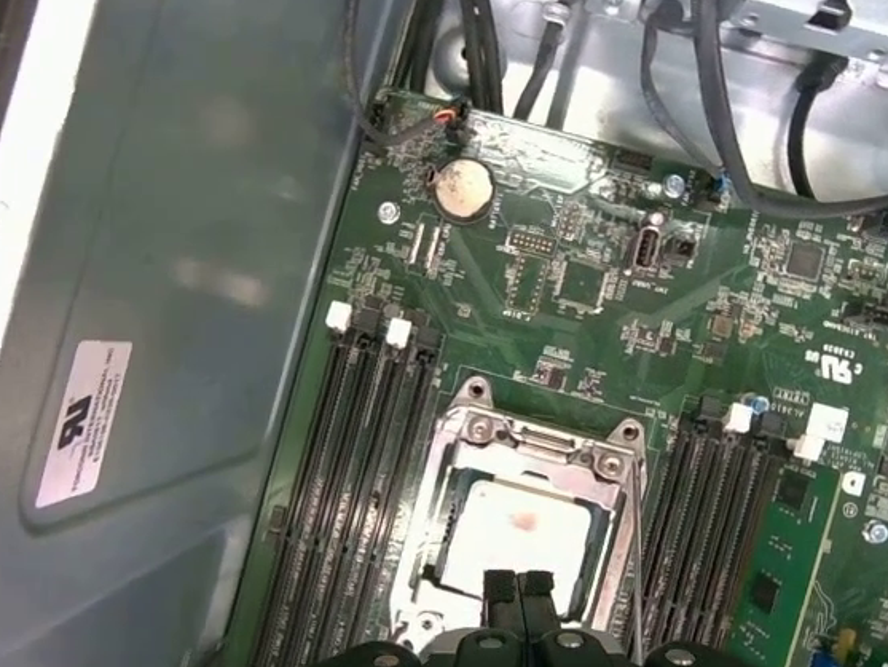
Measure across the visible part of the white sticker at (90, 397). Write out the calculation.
Real size ≈ 3.0 cm
Edges: (63, 500), (106, 342)
Size in the image = √((106 - 63)² + (500 - 342)²) = 164 px
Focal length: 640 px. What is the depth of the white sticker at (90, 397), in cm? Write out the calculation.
Distance from the camera = focal length × real size / size in the image = 640 × 3.0 / 164 = 11.7 cm
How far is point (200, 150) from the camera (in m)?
0.125
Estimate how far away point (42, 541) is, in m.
0.111
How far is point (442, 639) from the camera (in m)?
0.123
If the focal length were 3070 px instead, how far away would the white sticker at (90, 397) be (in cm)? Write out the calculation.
Distance from the camera = focal length × real size / size in the image = 3070 × 3.0 / 164 = 56.2 cm
